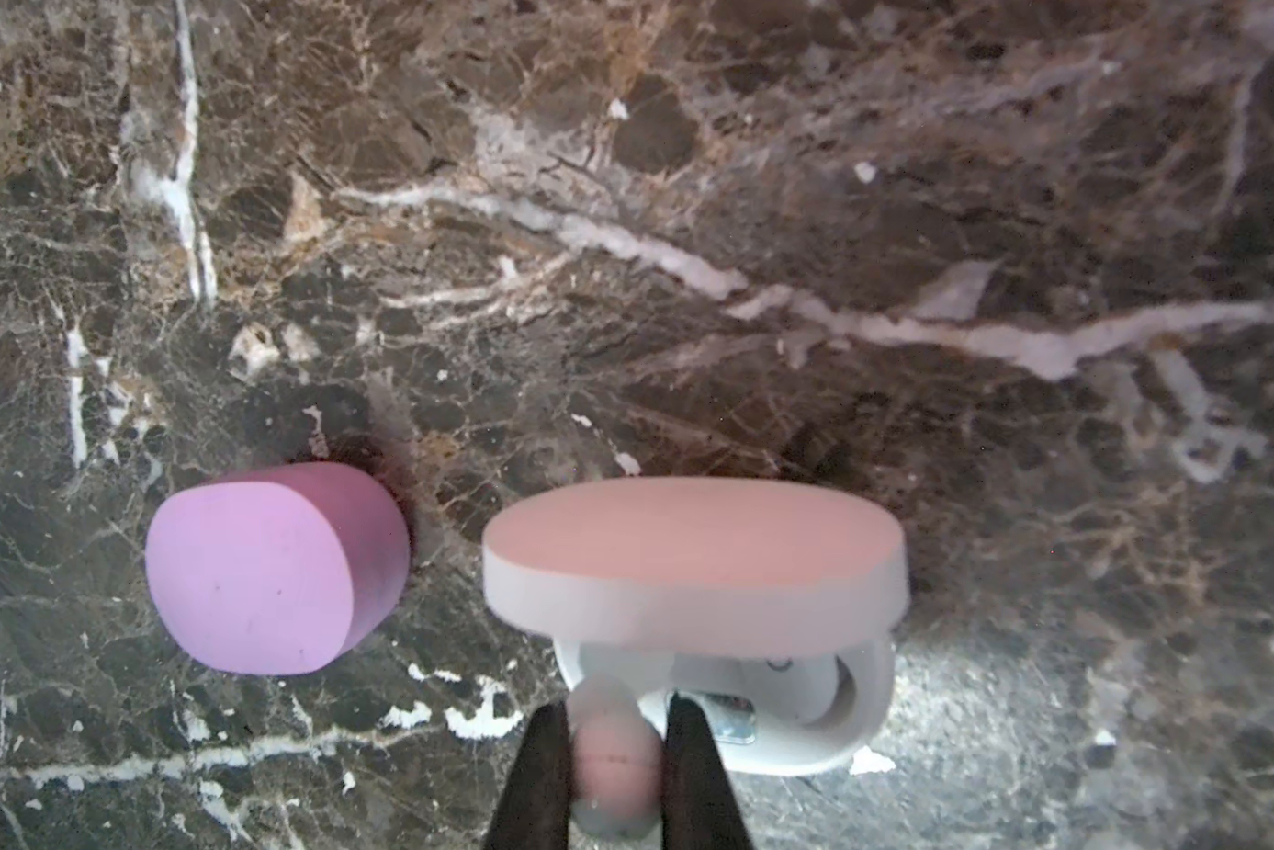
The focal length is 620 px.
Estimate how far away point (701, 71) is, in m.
0.11
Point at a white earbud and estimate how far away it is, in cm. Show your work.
Position in the image: (616, 769)
Edge pixels: (572, 760), (662, 755)
Apparent span = sqrt((662 - 572)^2 + (760 - 755)^2) = 90 px
Actual span: about 1.2 cm
Depth = focal length * actual span / apparent span = 620 * 1.2 / 90 = 8.3 cm
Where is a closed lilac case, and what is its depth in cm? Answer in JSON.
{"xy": [278, 565], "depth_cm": 12.8}
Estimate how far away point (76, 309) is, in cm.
17.5
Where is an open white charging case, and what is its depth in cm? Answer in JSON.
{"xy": [811, 719], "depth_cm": 10.1}
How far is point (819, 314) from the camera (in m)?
0.11
